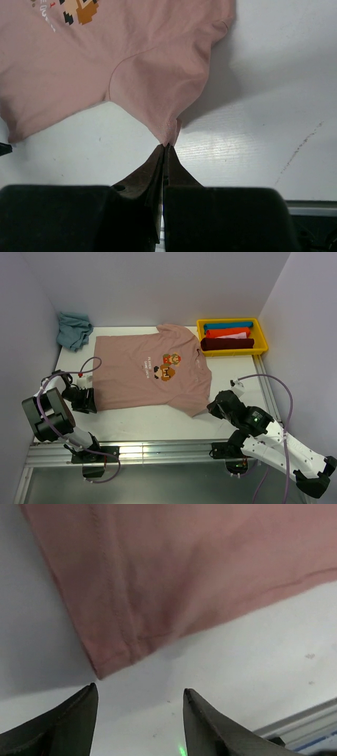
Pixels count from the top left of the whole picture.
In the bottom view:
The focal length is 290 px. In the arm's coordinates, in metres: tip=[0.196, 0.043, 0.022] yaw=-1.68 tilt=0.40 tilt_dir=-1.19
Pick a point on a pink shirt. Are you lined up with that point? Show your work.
Pink shirt: at (211, 555)
Spot straight below the gripper: (129, 669)
Gap right in the picture: about 0.042 m
Gap up in the picture: about 0.061 m
Picture right, in the arm's axes = (cos(yaw), sin(yaw)) = (cos(-1.68), sin(-1.68)) = (-0.109, -0.994)
Picture up, in the arm's axes = (-sin(yaw), cos(yaw)) = (0.994, -0.109)
Move = gap right * picture right + gap up * picture up = 0.042 * (-0.109, -0.994) + 0.061 * (0.994, -0.109) = (0.056, -0.048) m
Goal = tip + move = (0.196, 0.043) + (0.056, -0.048) = (0.252, -0.005) m
Length of the move = sqrt(0.056^2 + (-0.048)^2) = 0.074 m
Lined up (within 0.02 m)? 0.074 >= 0.02, so no
